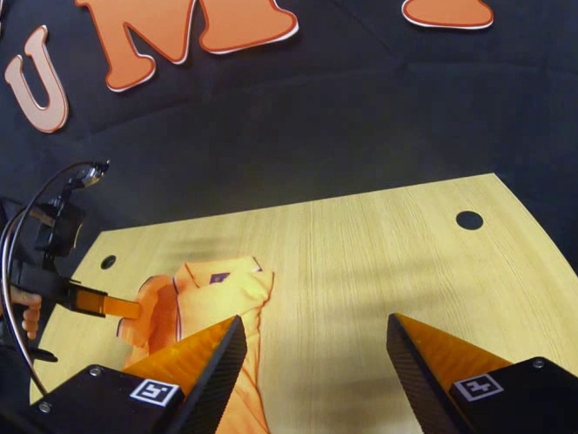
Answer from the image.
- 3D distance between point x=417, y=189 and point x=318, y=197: 22 cm
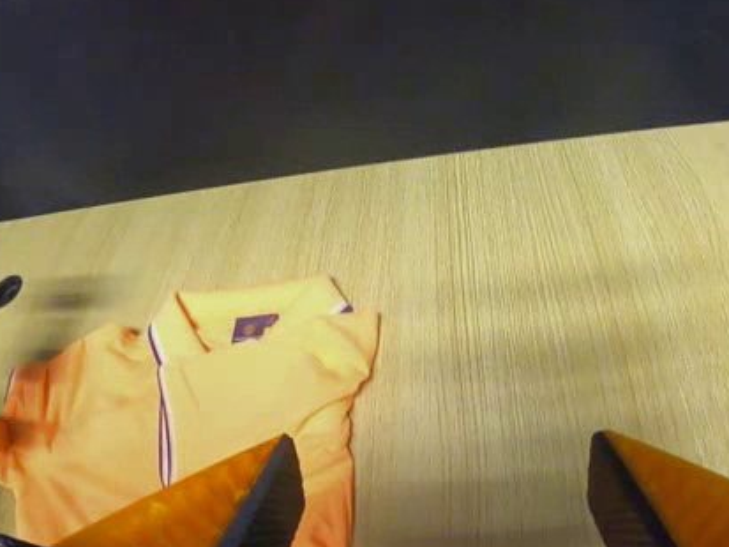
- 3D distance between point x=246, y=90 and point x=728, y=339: 46 cm
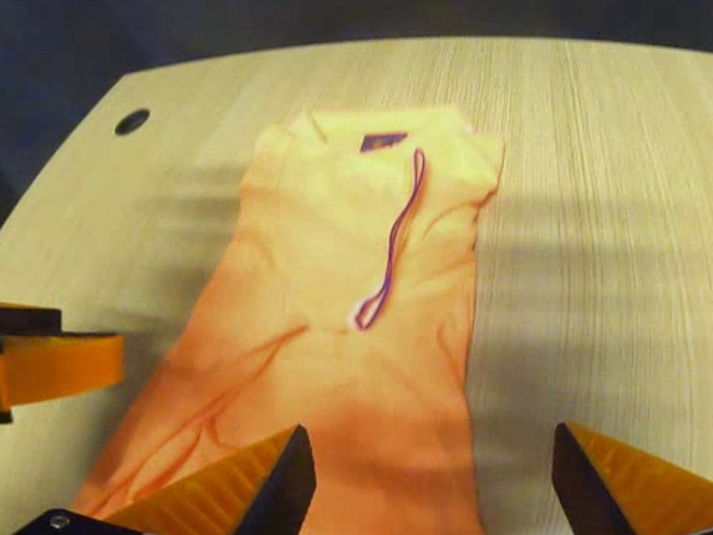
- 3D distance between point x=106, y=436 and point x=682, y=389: 40 cm
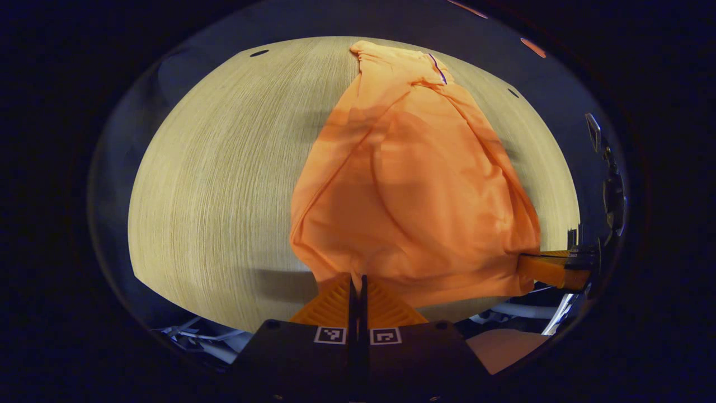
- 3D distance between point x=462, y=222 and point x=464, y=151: 10 cm
